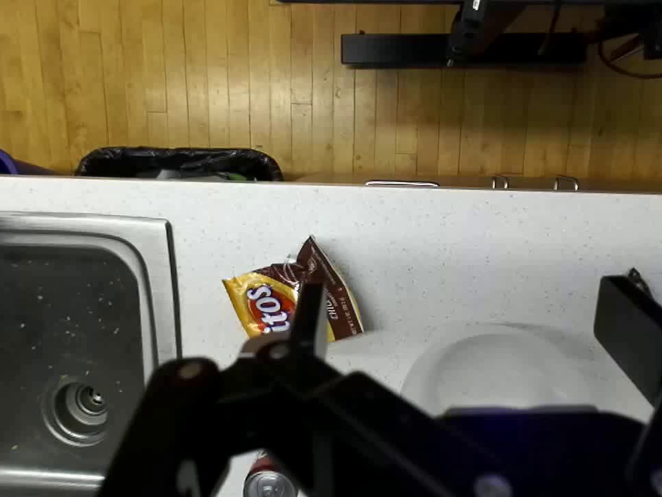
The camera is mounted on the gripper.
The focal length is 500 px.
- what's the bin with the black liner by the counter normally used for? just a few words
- holding trash
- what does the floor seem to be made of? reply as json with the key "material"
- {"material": "wood"}
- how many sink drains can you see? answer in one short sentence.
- there is one sink drain.
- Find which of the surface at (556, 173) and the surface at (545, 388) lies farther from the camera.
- the surface at (556, 173)
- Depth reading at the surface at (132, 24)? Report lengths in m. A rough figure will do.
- 1.4 meters
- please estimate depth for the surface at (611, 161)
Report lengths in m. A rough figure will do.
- 1.3 meters
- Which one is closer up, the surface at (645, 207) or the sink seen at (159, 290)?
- the surface at (645, 207)
